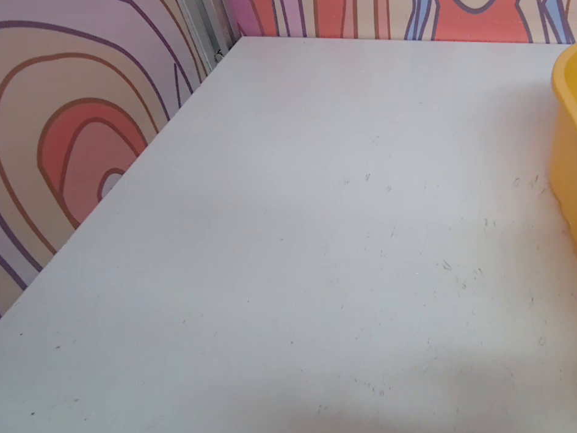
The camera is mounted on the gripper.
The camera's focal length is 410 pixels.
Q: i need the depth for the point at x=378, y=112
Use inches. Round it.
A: 12 inches.
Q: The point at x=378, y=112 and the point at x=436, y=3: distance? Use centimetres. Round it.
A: 16 centimetres.
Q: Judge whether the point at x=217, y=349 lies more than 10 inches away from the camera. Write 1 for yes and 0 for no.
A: 0
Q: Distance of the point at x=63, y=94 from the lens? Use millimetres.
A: 365 millimetres.
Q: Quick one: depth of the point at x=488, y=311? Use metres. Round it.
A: 0.18 metres.
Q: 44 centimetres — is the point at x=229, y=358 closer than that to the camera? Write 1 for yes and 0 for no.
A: 1
